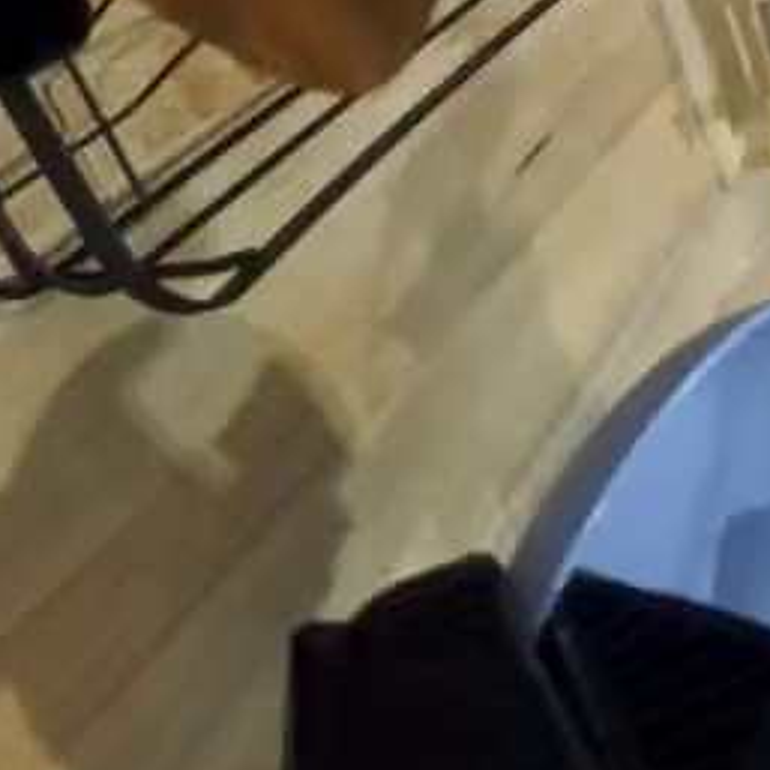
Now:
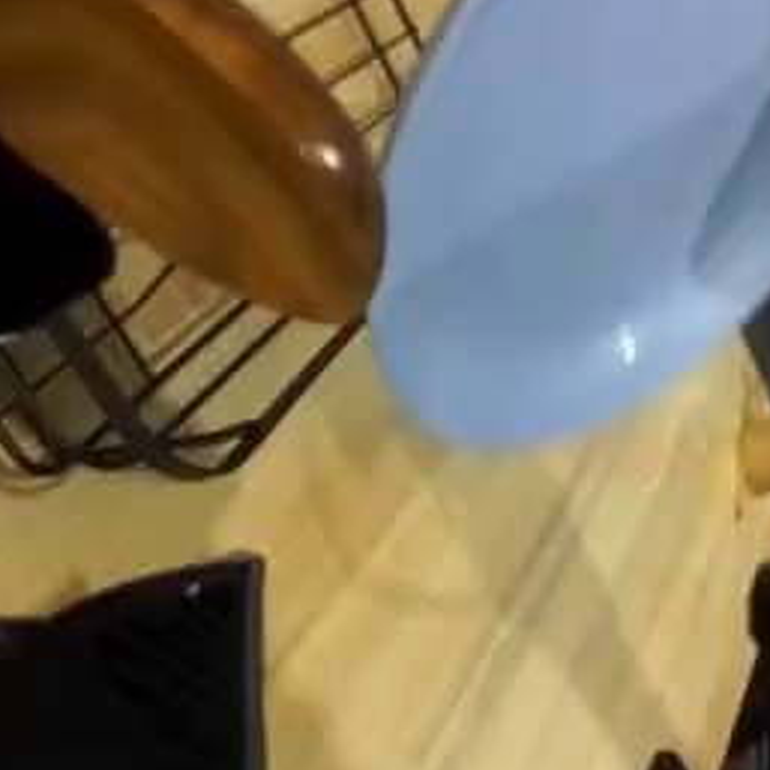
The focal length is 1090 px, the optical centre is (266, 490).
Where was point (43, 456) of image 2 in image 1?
[12, 278]
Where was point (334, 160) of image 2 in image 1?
out of view
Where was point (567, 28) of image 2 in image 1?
out of view
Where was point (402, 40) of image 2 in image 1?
out of view
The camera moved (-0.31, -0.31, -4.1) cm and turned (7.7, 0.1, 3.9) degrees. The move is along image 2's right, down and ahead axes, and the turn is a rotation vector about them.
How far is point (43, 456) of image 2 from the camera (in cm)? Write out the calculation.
Match in image 1: (12, 278)
Lens distortion: small
With the camera's turn undone = (12, 278) rotated by (-7.7, -0.1, -3.9) degrees = (5, 444)
Disparity in x = 5 − 43 = -38 px
Pixels from centre = 5 − 266 = -261 px
Depth = (focal length × move right − pixels from centre × move ahead) ÷ disparity = (1090 × (-0.31) − (-261) × (-4.1)) ÷ (-38) = (-337.9 − 1070.1) ÷ (-38) = -1408 ÷ (-38) = 37.1 cm
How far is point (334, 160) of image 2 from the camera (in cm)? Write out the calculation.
Match in image 1: out of view, so can't triangulate
Depth ≈ 13.7 cm
